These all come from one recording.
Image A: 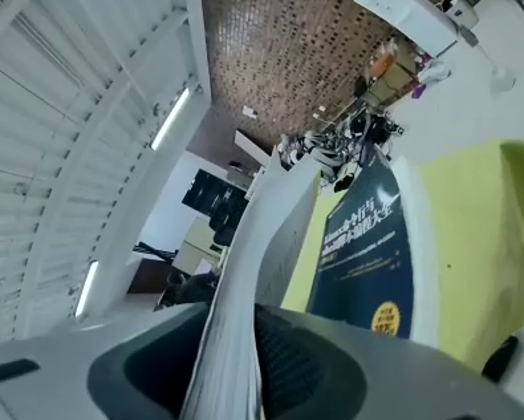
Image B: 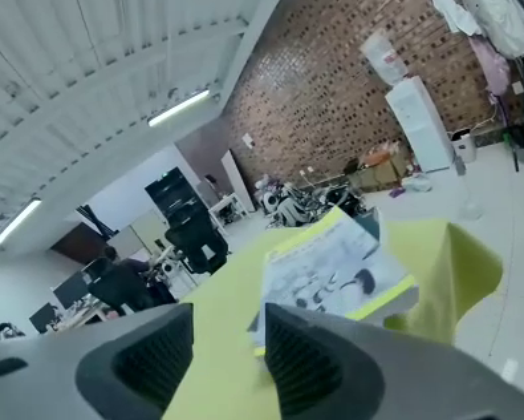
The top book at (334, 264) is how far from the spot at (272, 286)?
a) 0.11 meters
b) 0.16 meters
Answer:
a
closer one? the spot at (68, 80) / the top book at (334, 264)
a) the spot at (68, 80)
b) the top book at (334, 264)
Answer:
b
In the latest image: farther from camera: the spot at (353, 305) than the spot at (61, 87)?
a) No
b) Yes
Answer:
a
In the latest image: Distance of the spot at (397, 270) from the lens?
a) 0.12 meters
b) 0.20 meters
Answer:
b
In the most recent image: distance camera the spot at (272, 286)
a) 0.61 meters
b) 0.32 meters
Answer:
b
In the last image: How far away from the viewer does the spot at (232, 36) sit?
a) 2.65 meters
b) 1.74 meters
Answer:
a
